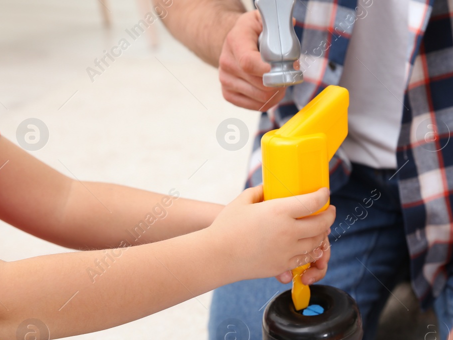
### the yellow toy screwdriver or the blue jeans nearer to camera
yellow toy screwdriver

### For my depth test, please say which of the spot at pixel (100,202) and the spot at pixel (429,174) is the farther object.
spot at pixel (429,174)

### Estimate the true distance between the spot at pixel (15,276) and the blue jeans at pixel (388,264). Answer in inches. Digits only.
23.9

### How far into the scene is the spot at pixel (15,276), counting from the camera? Answer in inches. Digits only.
37.8

### Could you estimate how far the spot at pixel (290,140) is from the camera? Answer in inches. Digits only.
37.1

### How far apart, point to point, are the spot at pixel (100,202) and the yellow toy screwdriver at pixel (304,158)? Answer in inches. Digits only.
12.3

### Please compute the straight-line distance between the spot at pixel (290,140) and the spot at pixel (429,174). Answer in inches. Digits only.
17.5

